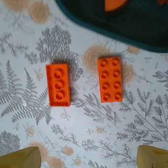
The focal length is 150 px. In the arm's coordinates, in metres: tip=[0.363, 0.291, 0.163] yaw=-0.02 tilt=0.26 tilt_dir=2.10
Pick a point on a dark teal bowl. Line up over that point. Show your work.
Dark teal bowl: at (137, 33)
Going straight down, the gripper lands at: (99, 98)
Error right in the picture ≈ 0.048 m
Error up in the picture ≈ 0.089 m
Picture right, in the arm's axes = (cos(yaw), sin(yaw)) = (cos(-0.02), sin(-0.02)) = (1.000, -0.020)
Picture up, in the arm's axes = (-sin(yaw), cos(yaw)) = (0.020, 1.000)
Move = error right × picture right + error up × picture up = 0.048 × (1.000, -0.020) + 0.089 × (0.020, 1.000) = (0.050, 0.088) m
New position = tip + move = (0.363, 0.291) + (0.050, 0.088) = (0.413, 0.379) m
Length of the move = √(0.050² + 0.088²) = 0.101 m
Lined up before moving (within 0.02 m)? 0.101 ≥ 0.02, so no
